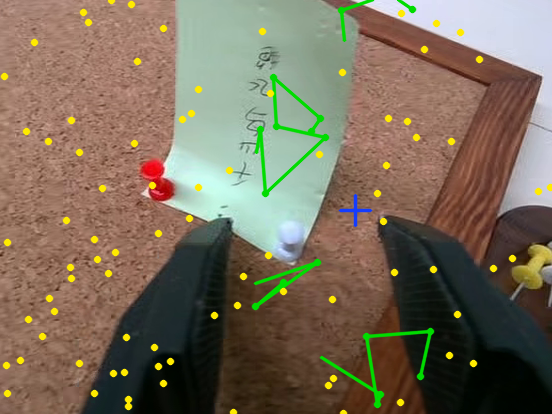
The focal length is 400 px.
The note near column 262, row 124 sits 11 cm from the camera.
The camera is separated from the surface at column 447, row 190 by 12 cm.
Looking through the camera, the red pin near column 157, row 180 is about 11 cm away.
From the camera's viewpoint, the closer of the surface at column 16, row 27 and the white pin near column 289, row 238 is the white pin near column 289, row 238.
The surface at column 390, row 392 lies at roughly 9 cm from the camera.
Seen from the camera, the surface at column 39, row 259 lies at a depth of 10 cm.
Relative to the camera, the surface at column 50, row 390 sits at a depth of 9 cm.
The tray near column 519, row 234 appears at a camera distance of 12 cm.
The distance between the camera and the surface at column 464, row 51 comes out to 17 cm.
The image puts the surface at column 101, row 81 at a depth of 14 cm.
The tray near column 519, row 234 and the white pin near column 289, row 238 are 7 cm apart.
